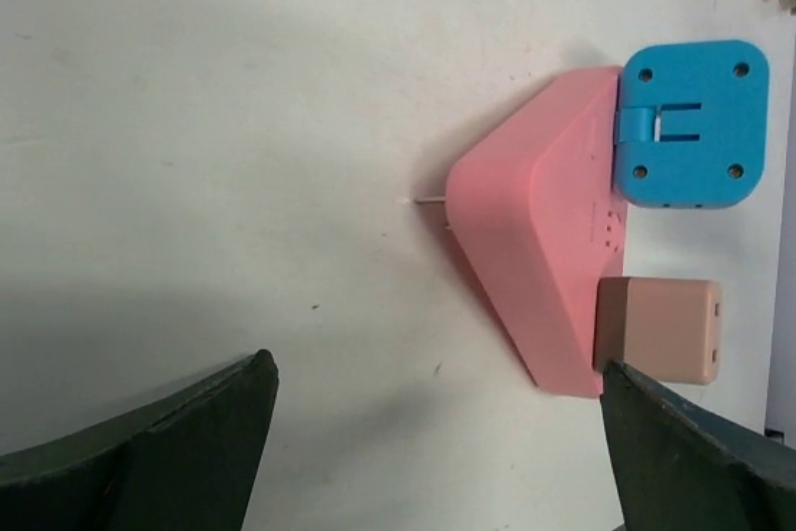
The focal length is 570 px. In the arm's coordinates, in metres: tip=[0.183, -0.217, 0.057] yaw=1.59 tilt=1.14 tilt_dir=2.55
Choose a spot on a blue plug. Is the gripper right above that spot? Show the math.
Blue plug: at (692, 124)
Where the gripper would land: (325, 353)
Gap right in the picture ≈ 0.124 m
Gap up in the picture ≈ 0.088 m
Picture right, in the arm's axes = (cos(yaw), sin(yaw)) = (cos(1.59), sin(1.59)) = (-0.019, 1.000)
Picture up, in the arm's axes = (-sin(yaw), cos(yaw)) = (-1.000, -0.019)
Move = gap right × picture right + gap up × picture up = 0.124 × (-0.019, 1.000) + 0.088 × (-1.000, -0.019) = (-0.090, 0.122) m
New position = tip + move = (0.183, -0.217) + (-0.090, 0.122) = (0.093, -0.095) m
Length of the move = √((-0.090)² + 0.122²) = 0.152 m
Lined up (within 0.02 m)? 0.152 ≥ 0.02, so no
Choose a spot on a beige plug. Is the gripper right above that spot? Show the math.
Beige plug: at (661, 332)
Where the gripper would land: (325, 353)
Gap right in the picture ≈ 0.108 m
Gap up in the picture ≈ 0.004 m
Picture right, in the arm's axes = (cos(yaw), sin(yaw)) = (cos(1.59), sin(1.59)) = (-0.019, 1.000)
Picture up, in the arm's axes = (-sin(yaw), cos(yaw)) = (-1.000, -0.019)
Move = gap right × picture right + gap up × picture up = 0.108 × (-0.019, 1.000) + 0.004 × (-1.000, -0.019) = (-0.006, 0.108) m
New position = tip + move = (0.183, -0.217) + (-0.006, 0.108) = (0.177, -0.109) m
Length of the move = √((-0.006)² + 0.108²) = 0.108 m
Lined up (within 0.02 m)? 0.108 ≥ 0.02, so no
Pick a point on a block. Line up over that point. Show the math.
Block: at (538, 264)
Where the gripper would land: (325, 353)
Gap right in the picture ≈ 0.053 m
Gap up in the picture ≈ 0.029 m
Picture right, in the arm's axes = (cos(yaw), sin(yaw)) = (cos(1.59), sin(1.59)) = (-0.019, 1.000)
Picture up, in the arm's axes = (-sin(yaw), cos(yaw)) = (-1.000, -0.019)
Move = gap right × picture right + gap up × picture up = 0.053 × (-0.019, 1.000) + 0.029 × (-1.000, -0.019) = (-0.030, 0.052) m
New position = tip + move = (0.183, -0.217) + (-0.030, 0.052) = (0.153, -0.165) m
Length of the move = √((-0.030)² + 0.052²) = 0.060 m
Lined up already (within 0.02 m)? 0.060 ≥ 0.02, so no
